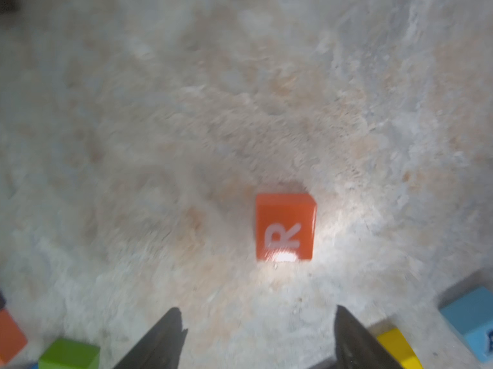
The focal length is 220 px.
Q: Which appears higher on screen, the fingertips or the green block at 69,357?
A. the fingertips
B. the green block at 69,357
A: A.
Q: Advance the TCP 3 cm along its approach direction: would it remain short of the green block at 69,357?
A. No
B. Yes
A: A.
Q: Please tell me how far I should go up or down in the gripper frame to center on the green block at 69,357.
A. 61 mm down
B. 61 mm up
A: A.
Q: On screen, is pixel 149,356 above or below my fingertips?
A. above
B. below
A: B.
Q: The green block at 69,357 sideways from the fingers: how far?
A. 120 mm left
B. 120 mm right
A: A.
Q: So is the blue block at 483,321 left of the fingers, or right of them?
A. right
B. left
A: A.
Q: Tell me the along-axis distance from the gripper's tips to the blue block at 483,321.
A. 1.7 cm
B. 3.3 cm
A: A.
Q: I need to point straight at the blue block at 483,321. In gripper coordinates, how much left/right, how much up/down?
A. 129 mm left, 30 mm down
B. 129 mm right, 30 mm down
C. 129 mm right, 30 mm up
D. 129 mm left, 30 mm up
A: B.
